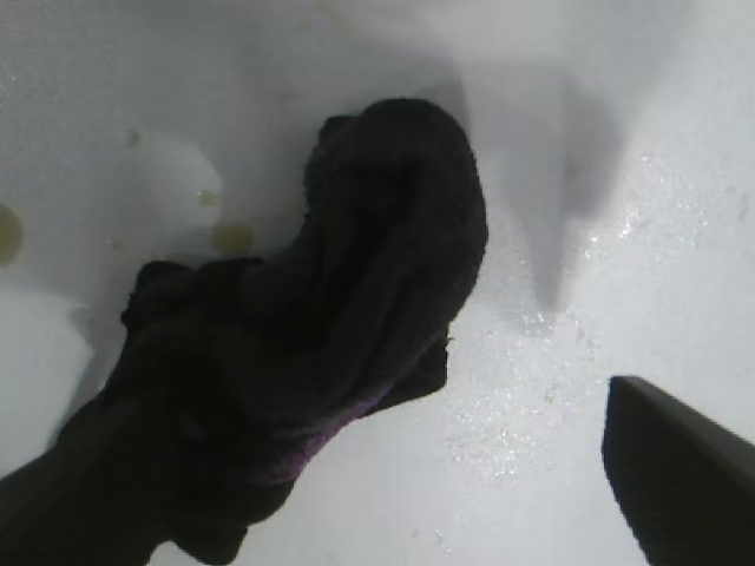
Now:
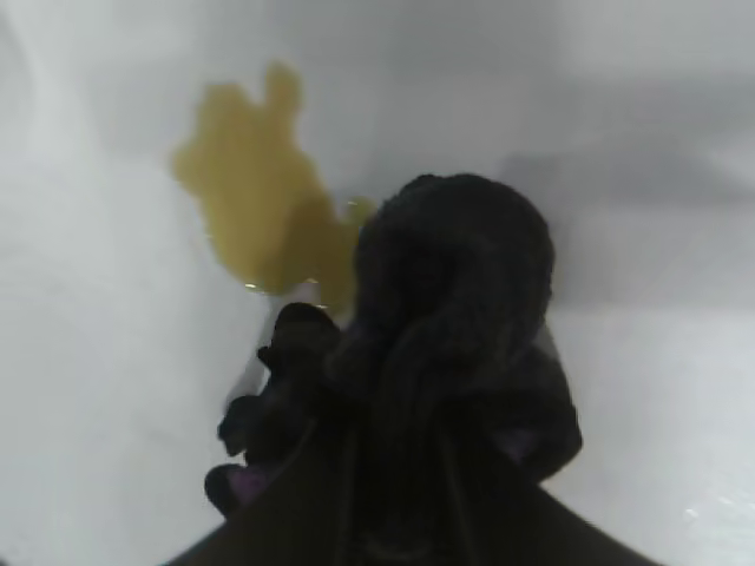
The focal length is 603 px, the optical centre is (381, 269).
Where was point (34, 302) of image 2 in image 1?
out of view
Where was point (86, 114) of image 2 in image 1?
out of view
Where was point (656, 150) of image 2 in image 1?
[210, 51]
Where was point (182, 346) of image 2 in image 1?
out of view
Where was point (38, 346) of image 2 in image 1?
out of view
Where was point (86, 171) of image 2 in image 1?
out of view
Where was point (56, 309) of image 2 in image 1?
out of view
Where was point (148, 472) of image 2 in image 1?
out of view
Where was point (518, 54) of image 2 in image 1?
out of view
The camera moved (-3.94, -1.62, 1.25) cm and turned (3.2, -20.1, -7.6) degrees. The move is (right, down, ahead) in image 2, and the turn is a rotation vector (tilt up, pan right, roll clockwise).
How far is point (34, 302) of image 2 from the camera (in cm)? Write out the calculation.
Same point in image 1: out of view, so can't triangulate
Estimated depth ~ 22.9 cm
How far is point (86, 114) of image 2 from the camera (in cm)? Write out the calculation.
Same point in image 1: out of view, so can't triangulate
Estimated depth ~ 18.5 cm
